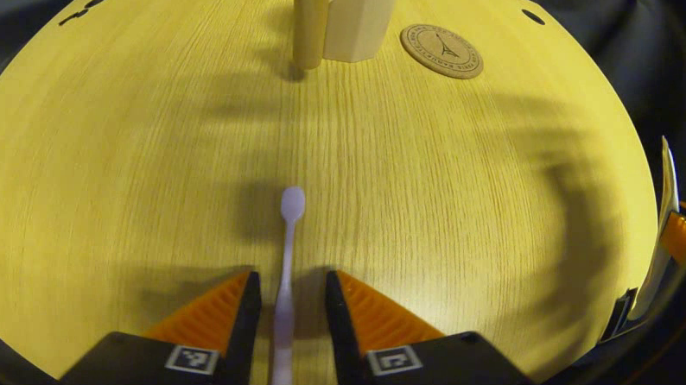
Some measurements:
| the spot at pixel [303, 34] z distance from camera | 6 inches. |
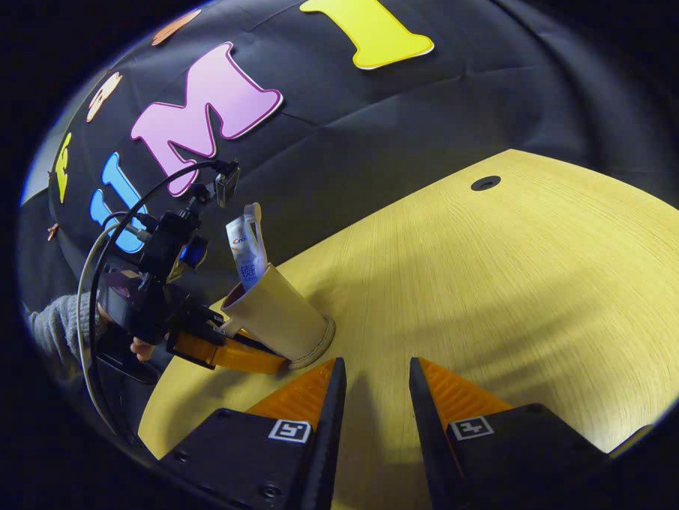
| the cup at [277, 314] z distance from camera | 9 inches. |
